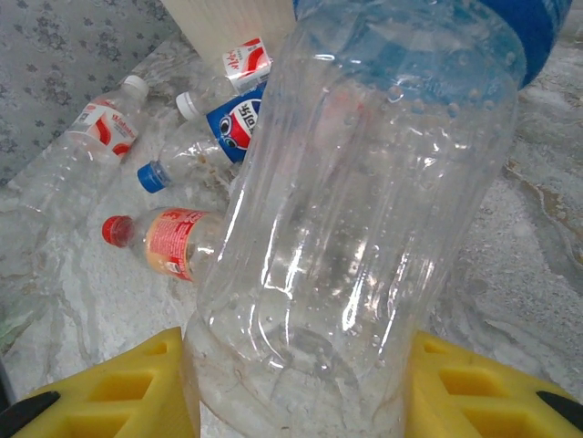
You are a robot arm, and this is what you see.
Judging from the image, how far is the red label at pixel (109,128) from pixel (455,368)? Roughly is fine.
Approximately 472 millimeters.
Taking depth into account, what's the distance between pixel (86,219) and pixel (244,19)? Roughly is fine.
They're about 304 millimeters apart.
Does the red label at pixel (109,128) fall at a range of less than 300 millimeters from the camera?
nope
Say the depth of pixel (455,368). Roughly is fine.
The camera is 70 millimeters from pixel (455,368).
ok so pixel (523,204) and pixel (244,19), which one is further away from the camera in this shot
Pixel (244,19), I'd say.
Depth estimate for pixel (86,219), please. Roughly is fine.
Close to 434 millimeters.
